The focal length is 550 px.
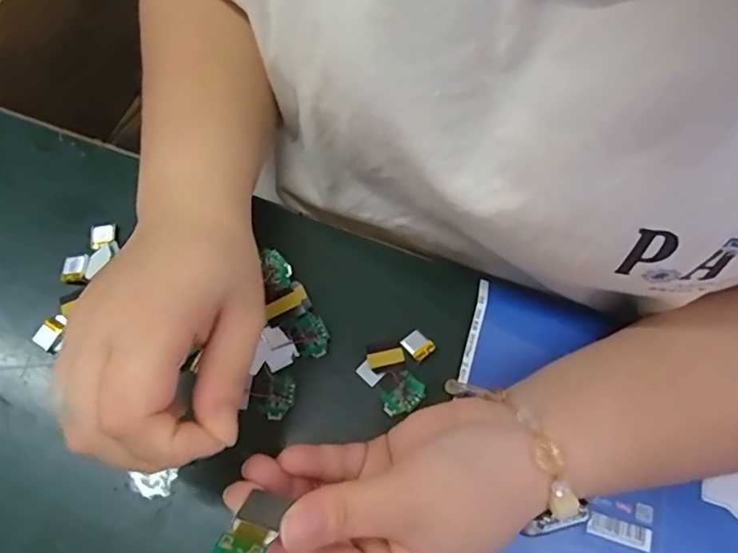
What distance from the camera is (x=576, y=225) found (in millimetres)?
229

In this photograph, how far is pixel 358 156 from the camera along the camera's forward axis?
285mm

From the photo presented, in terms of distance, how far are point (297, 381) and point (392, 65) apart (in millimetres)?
181

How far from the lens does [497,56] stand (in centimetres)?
22.1

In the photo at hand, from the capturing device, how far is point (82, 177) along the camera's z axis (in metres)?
0.367

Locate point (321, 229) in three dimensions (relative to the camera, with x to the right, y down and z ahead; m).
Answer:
(-0.032, -0.032, 0.367)

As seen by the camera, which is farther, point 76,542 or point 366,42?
point 76,542

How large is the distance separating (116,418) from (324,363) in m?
0.144

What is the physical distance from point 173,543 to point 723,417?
0.273m

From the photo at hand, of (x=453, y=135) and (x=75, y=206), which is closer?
(x=453, y=135)

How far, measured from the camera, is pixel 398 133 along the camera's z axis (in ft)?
0.793

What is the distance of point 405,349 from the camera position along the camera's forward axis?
326 millimetres

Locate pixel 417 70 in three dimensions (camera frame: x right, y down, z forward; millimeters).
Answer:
(20, -84, 223)

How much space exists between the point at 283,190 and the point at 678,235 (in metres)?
0.252

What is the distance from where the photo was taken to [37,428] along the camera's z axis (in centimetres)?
30.2

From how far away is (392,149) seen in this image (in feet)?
0.833

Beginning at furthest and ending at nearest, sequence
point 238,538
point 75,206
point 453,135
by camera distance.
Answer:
point 75,206
point 453,135
point 238,538

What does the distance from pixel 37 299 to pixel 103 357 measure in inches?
6.40

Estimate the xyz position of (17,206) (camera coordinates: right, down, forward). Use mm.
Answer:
(-229, -46, 359)

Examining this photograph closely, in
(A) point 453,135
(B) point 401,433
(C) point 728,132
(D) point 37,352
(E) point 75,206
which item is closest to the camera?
(C) point 728,132

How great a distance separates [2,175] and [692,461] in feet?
1.446

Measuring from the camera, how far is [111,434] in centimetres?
19.5
